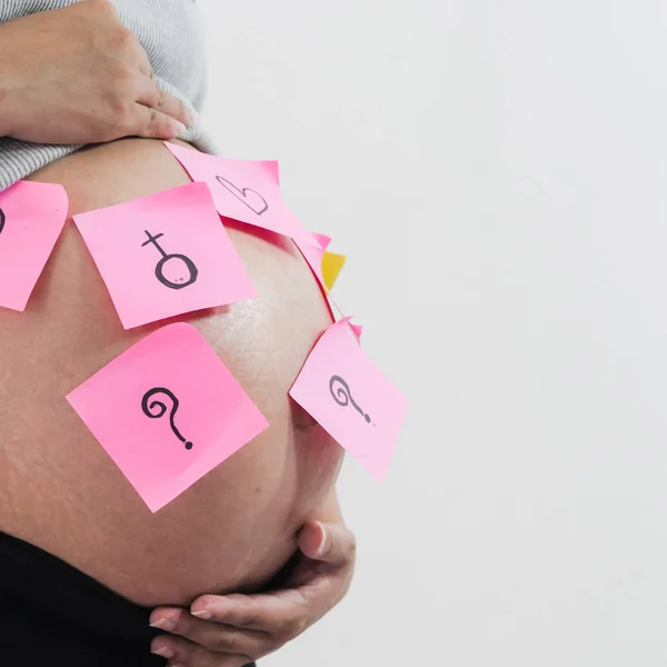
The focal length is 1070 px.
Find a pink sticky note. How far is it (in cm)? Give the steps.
Pixel: (167, 411)
Edge pixels: (67, 398), (267, 425)
Span in the image = √((267 - 67)² + (425 - 398)²) = 202 px
Actual span ≈ 10.5 cm
Depth = focal length · actual span / span in the image = 1070 · 10.5 / 202 = 55.6 cm
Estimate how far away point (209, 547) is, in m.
0.572
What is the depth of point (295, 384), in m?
0.594
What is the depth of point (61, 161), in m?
0.610
